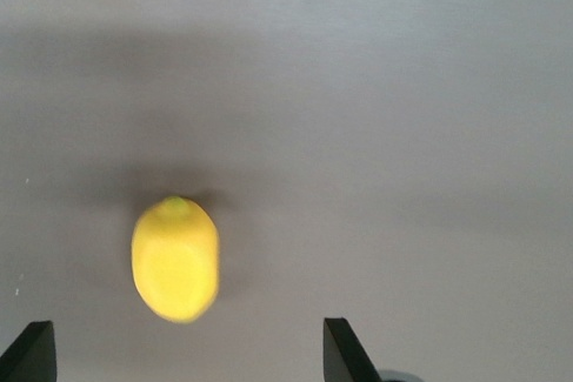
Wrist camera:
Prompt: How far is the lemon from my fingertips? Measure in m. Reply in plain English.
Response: Around 0.128 m to the lemon.

